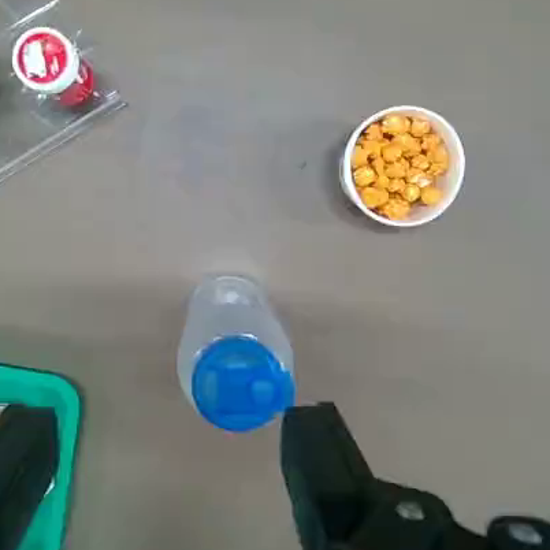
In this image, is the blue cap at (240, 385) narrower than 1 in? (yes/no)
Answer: No
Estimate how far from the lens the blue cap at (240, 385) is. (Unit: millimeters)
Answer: Around 350 mm.
